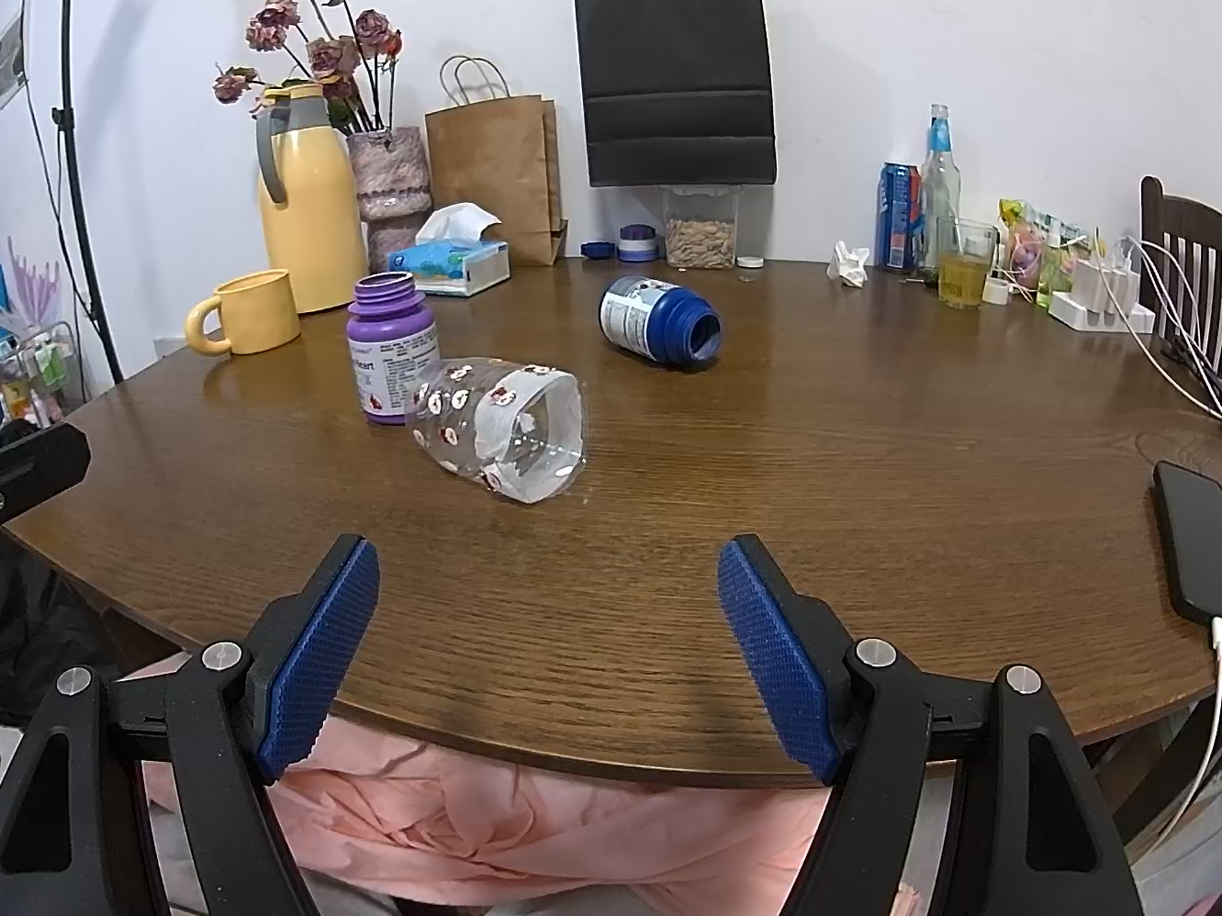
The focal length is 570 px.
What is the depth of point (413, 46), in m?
0.81
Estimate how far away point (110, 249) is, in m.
1.22
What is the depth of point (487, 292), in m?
0.73
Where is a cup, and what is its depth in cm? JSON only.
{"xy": [503, 429], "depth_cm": 27.1}
